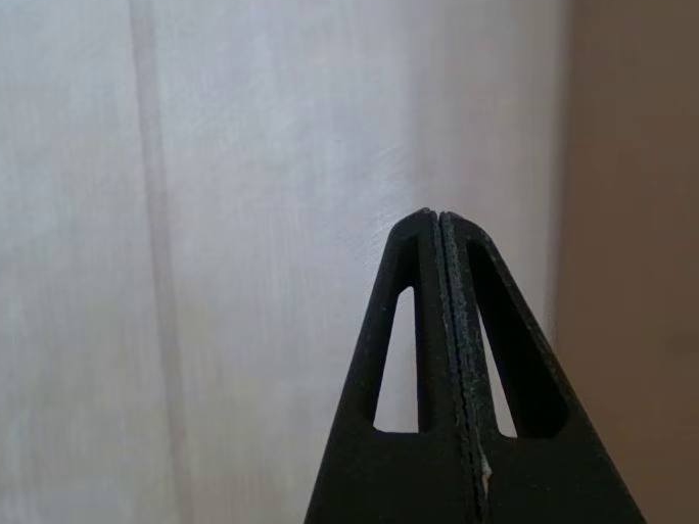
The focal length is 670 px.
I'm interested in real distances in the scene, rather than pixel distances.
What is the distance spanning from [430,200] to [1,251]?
118 millimetres

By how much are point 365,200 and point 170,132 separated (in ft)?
0.190

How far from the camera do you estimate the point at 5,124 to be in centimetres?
16.1

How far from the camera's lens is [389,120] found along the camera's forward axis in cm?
19.9

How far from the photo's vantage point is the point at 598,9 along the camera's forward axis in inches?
9.00

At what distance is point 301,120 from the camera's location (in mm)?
189

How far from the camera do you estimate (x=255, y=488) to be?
18.9 centimetres

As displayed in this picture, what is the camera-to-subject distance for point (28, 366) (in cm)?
16.6

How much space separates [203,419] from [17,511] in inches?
1.91

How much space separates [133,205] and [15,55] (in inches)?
1.72

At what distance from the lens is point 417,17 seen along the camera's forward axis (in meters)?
0.201

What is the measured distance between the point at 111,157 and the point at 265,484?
98 mm

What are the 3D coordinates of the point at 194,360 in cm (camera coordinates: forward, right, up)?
(18.1, -4.1, -2.6)

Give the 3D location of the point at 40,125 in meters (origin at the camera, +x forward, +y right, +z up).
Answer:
(0.164, -0.075, 0.033)

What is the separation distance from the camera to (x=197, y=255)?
180mm

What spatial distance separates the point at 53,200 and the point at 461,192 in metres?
0.117

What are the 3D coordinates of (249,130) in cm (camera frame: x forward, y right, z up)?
(18.3, -2.7, 3.6)

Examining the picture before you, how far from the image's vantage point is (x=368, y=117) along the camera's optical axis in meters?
0.196
